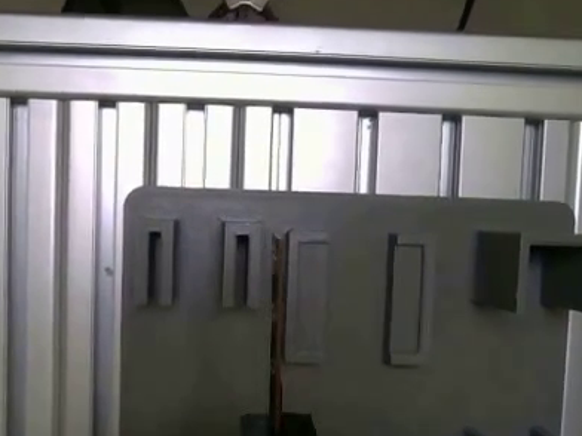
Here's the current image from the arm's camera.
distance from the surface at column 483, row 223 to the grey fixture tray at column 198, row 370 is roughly 146 millimetres
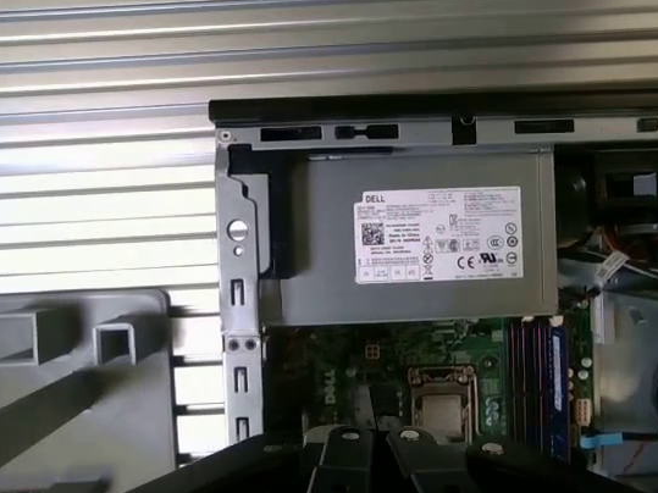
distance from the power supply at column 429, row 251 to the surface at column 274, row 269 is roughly 72 millimetres
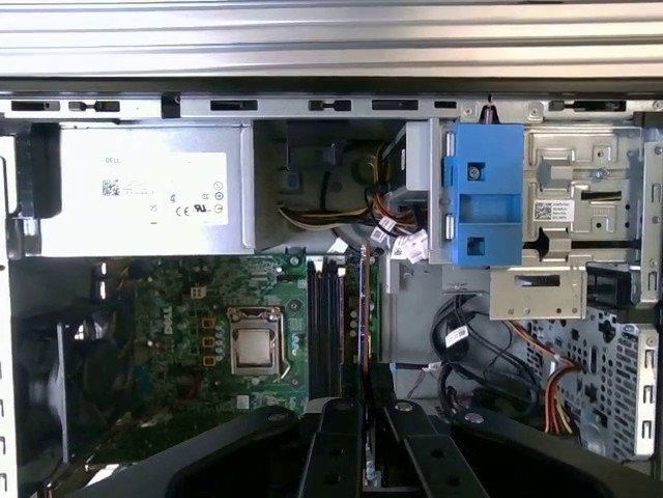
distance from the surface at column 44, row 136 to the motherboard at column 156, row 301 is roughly 192 millimetres
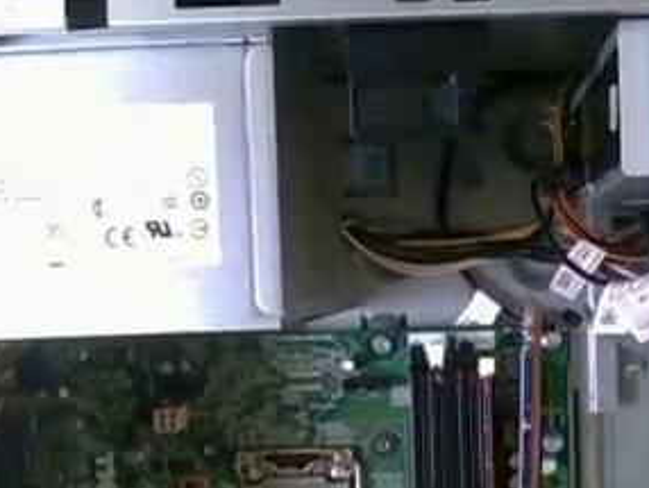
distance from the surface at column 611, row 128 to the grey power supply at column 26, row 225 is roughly 163 millimetres
